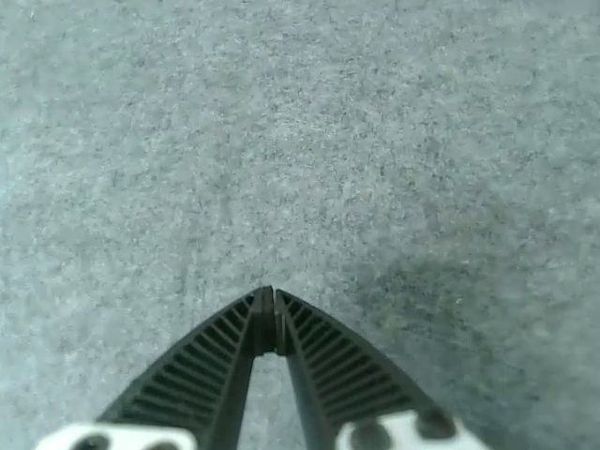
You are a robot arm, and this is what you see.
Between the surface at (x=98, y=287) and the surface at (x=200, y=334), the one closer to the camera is the surface at (x=200, y=334).
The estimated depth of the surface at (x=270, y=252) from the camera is 9.6 inches.
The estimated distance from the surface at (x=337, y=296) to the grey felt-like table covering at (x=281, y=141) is 4.3 inches.
